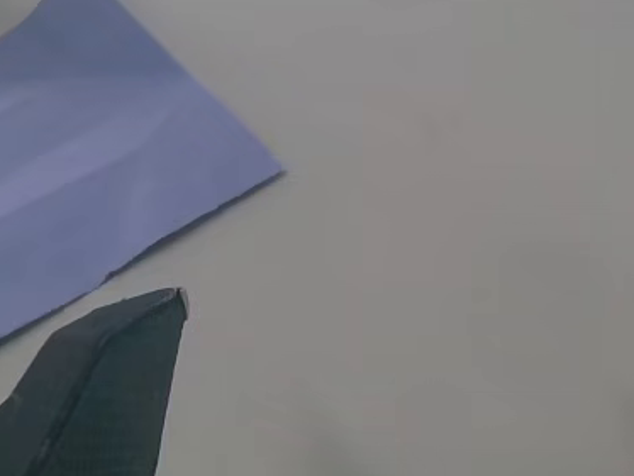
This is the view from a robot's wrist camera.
- Euclidean distance the sheet seen at (9,219) to the spot at (44,326): 4 cm
- camera depth of the spot at (187,210): 19 cm
- the spot at (44,326) camera depth: 18 cm
- camera range to the sheet seen at (9,219): 20 cm
- distance camera to the spot at (161,109): 21 cm
- farther item, the spot at (253,170) vs the spot at (117,459): the spot at (253,170)
- the spot at (234,197) z-depth: 19 cm
- the spot at (31,263) observed depth: 19 cm
